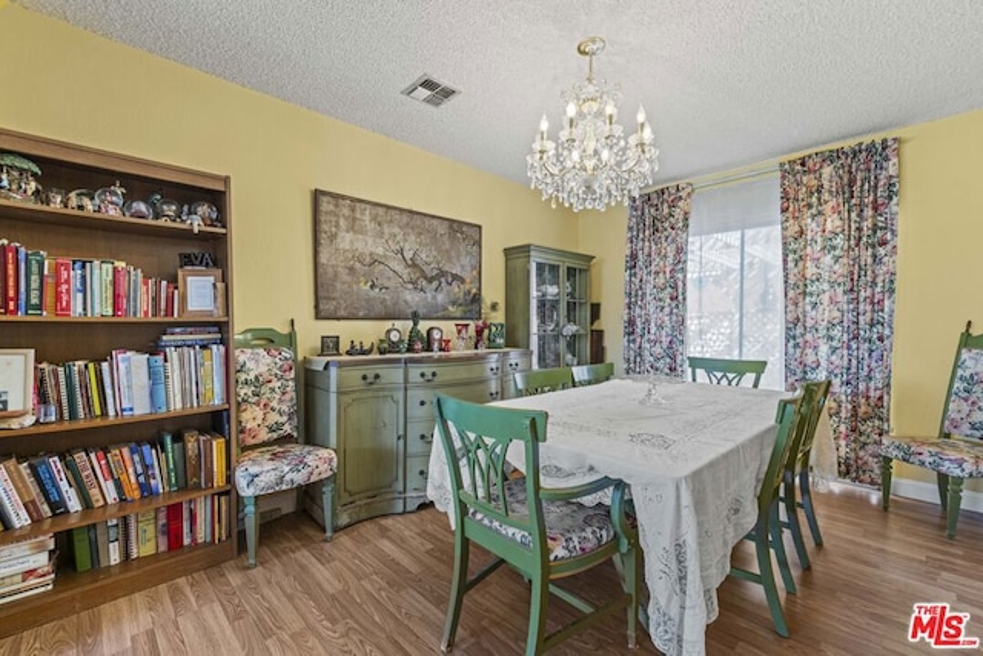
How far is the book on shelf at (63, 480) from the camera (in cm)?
187.1
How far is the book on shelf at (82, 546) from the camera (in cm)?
193.7
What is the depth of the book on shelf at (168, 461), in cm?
212.9
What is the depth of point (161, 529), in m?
2.131
